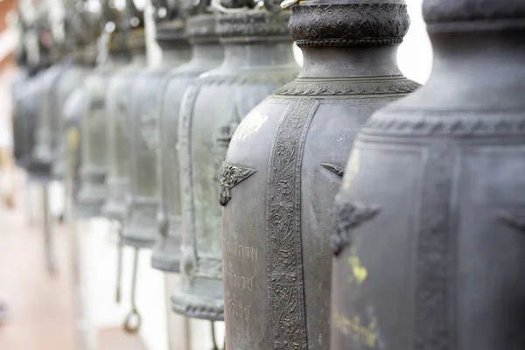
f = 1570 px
How far off is the bell clapper ring at (134, 309) from whoever took this picture?
Approx. 4.26 metres.
How far off is the bell body at (211, 148) from whoever took this picture?
Approx. 3.28 metres.
How far off is the bronze bell at (122, 125) from whoever took this picture?
Approx. 4.14 metres.
How far off is the bell top rim at (254, 26) from whoever took this picture?
Approx. 3.23 metres.
How long is the bell body at (211, 148), as best you can tell?
Approx. 0.63 metres.
What's the as-the-crow-flies distance from the bell top rim at (254, 26) to the bell body at (211, 148)?
Approx. 0.27 metres.
